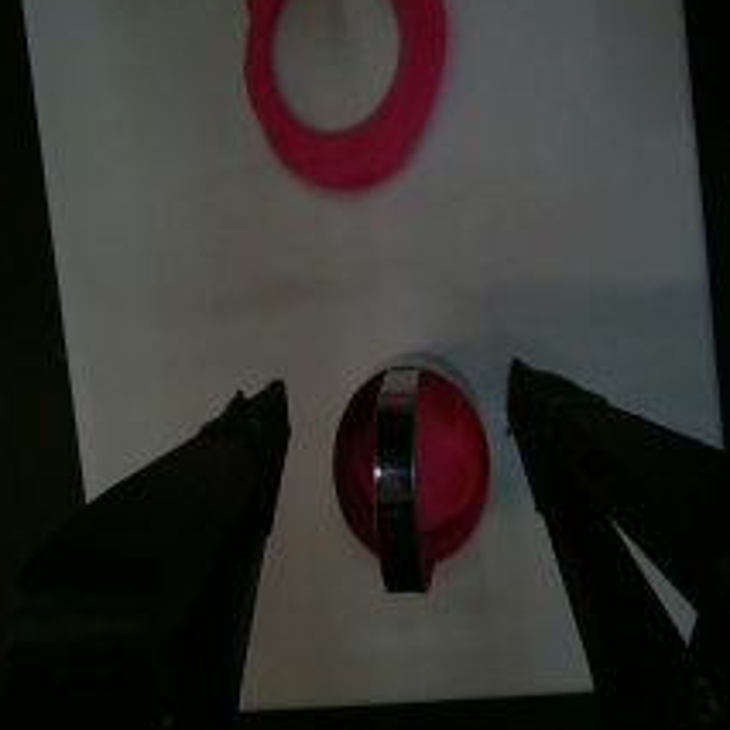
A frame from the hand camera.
**Compute the depth of the surface at (x=395, y=392) in camera coordinates. Reply in plain English.**
Measured from the camera, the surface at (x=395, y=392) is 164 mm away.

**between the surface at (x=556, y=5) and the surface at (x=574, y=574) which is further from camera
Reply in plain English.**
Measured from the camera, the farther of the surface at (x=556, y=5) and the surface at (x=574, y=574) is the surface at (x=556, y=5).

**camera to the surface at (x=649, y=399) distance pls
Reply in plain English.**
The camera's distance to the surface at (x=649, y=399) comes out to 198 mm.

**Camera distance of the surface at (x=11, y=570)? Reply in plain English.**
The image puts the surface at (x=11, y=570) at a depth of 253 mm.

**how far the surface at (x=574, y=574) from the surface at (x=649, y=399)
Reply in plain English.**
From the surface at (x=574, y=574) to the surface at (x=649, y=399) it is 107 mm.

**For this image, determine the depth of the surface at (x=601, y=5). Reply in plain English.**
Measured from the camera, the surface at (x=601, y=5) is 191 mm away.

**How far does the camera sit from the surface at (x=611, y=687)? Reply in plain English.**
The depth of the surface at (x=611, y=687) is 101 mm.

